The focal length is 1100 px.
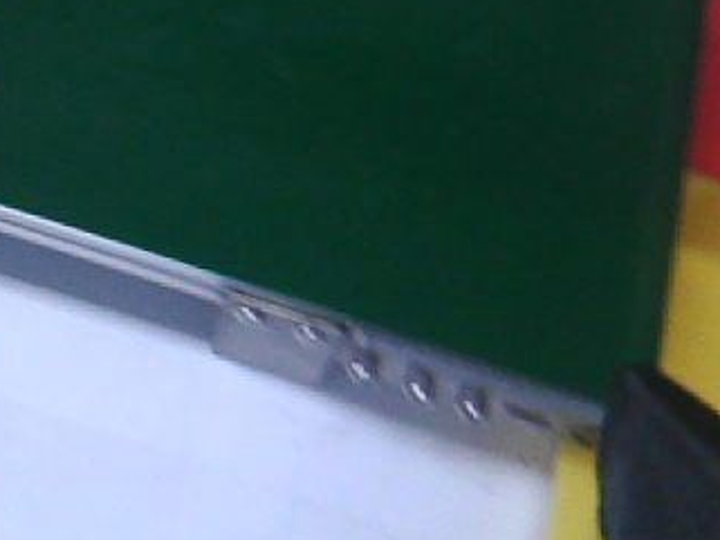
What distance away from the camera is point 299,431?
0.34 meters

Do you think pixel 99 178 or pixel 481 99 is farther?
pixel 481 99

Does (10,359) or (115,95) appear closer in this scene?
(115,95)

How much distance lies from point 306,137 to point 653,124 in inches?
3.78

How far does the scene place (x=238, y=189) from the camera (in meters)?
0.29

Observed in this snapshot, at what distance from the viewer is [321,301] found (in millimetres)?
281

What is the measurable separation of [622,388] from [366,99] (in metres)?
0.19

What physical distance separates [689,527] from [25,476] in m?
0.26

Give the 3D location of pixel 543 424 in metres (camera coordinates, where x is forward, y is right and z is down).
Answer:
(0.296, 0.047, 0.039)

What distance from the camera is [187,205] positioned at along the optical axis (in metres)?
0.28

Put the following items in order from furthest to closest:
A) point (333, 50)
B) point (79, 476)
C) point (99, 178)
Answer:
1. point (79, 476)
2. point (333, 50)
3. point (99, 178)

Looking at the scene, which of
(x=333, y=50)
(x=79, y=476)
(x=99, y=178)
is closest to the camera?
(x=99, y=178)

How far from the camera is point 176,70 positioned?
29.2 cm

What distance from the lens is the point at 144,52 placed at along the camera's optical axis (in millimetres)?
292

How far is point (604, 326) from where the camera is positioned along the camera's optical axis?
292 mm

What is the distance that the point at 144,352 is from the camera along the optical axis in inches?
13.37

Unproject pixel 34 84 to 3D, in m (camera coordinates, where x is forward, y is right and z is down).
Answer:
(0.284, -0.086, -0.049)

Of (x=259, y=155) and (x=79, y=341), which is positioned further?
(x=79, y=341)

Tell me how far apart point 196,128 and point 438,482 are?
0.13 metres

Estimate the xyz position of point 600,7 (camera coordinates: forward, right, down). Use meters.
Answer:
(0.319, 0.068, -0.075)

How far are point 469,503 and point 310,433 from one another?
0.05 meters

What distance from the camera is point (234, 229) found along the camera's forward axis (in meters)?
0.28

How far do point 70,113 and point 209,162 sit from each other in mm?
39
